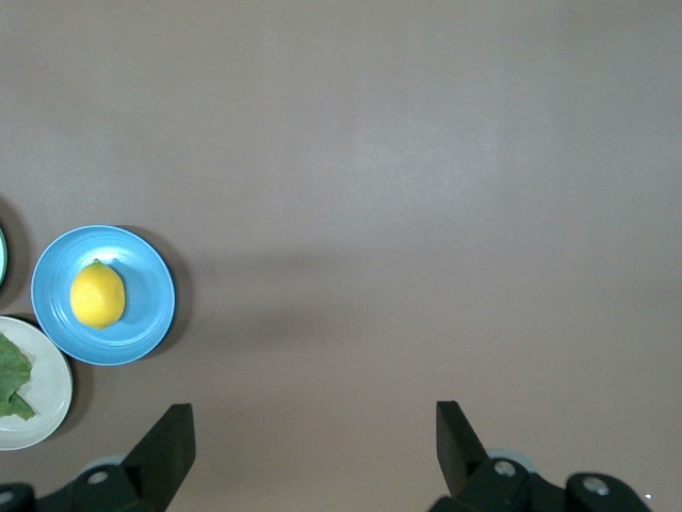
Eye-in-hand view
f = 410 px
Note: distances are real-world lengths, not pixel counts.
- Report the point-to-point distance between pixel (522, 226) and pixel (86, 155). Round it. Don't use digits.
- twenty-five inches
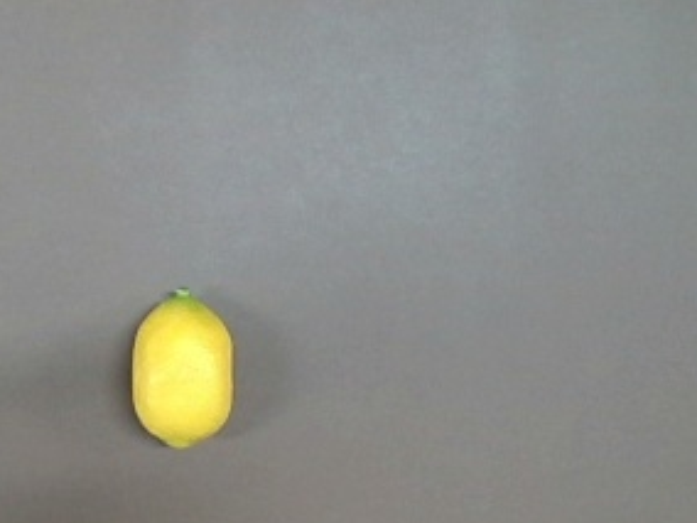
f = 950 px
- Report the point-to-point distance between pixel (661, 192) and pixel (695, 308). Round it. Don't use digits.
- three inches
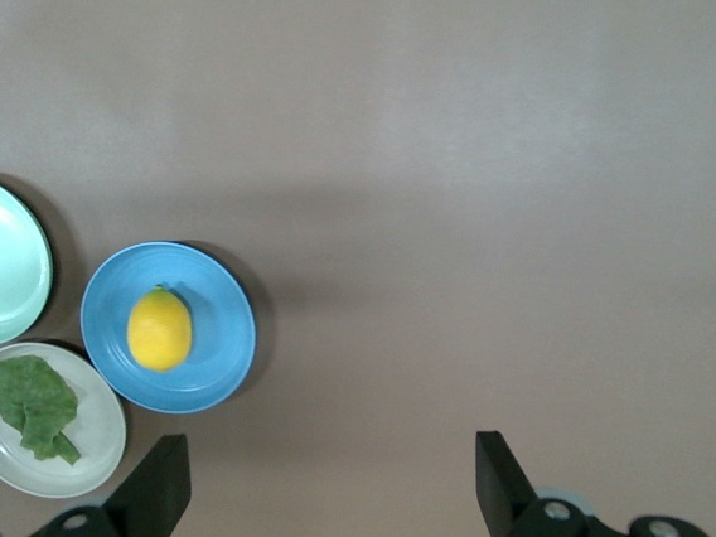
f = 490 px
- Report the point-to-point distance between pixel (214, 182) and pixel (170, 296). Round it. Don't use digits.
- five inches
